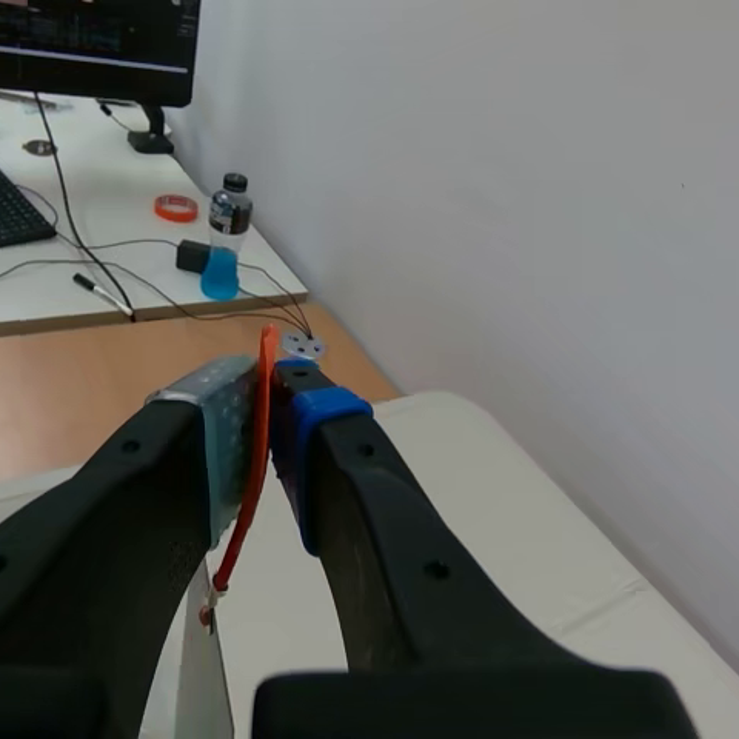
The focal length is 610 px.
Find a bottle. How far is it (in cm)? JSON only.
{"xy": [231, 208], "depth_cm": 97.3}
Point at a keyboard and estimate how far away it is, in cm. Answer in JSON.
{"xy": [10, 222], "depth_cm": 107.7}
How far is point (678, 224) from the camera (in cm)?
58.4
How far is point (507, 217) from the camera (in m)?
0.76
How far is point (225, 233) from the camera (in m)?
1.00
